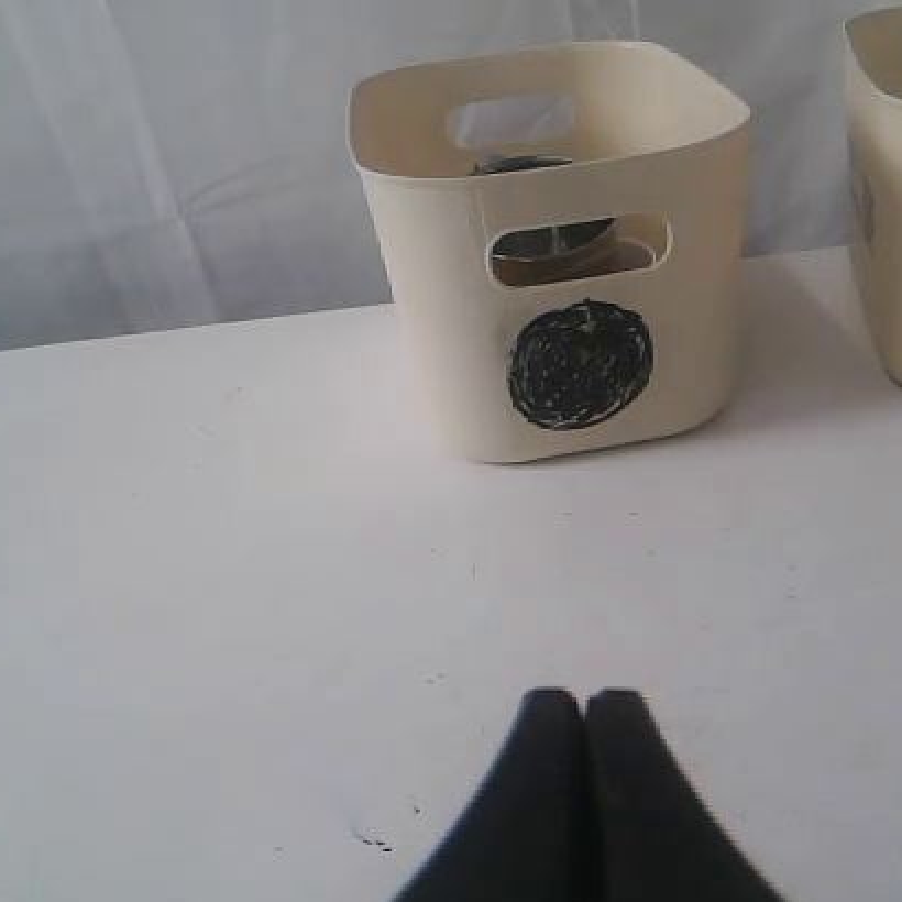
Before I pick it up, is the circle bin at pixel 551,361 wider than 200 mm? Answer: no
